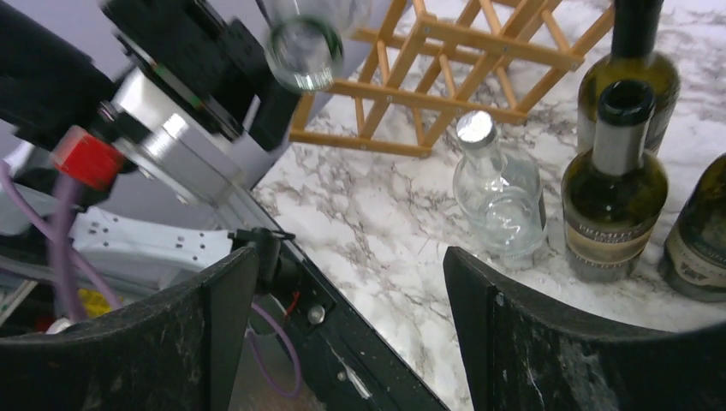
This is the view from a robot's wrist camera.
As seen in the photo, from the gripper the wooden wine rack at [502, 44] is off to the right.
Horizontal side of the fingertips where the wine bottle at [692, 267] appears: right
The vertical direction in the picture that takes the wine bottle at [692, 267] to the wooden wine rack at [502, 44] is up.
